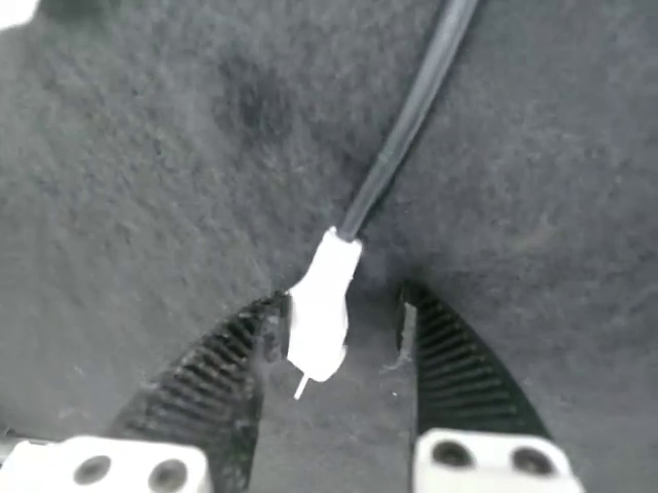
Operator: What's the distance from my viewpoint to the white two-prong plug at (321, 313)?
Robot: 11.8 cm from the camera.
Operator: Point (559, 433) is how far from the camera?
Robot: About 13.9 cm.
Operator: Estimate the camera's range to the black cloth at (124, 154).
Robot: Maybe 10.3 cm.
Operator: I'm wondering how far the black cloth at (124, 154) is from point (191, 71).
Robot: I get 2.7 cm.
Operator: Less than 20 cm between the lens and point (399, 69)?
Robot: yep
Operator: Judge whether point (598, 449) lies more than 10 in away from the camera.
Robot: nope
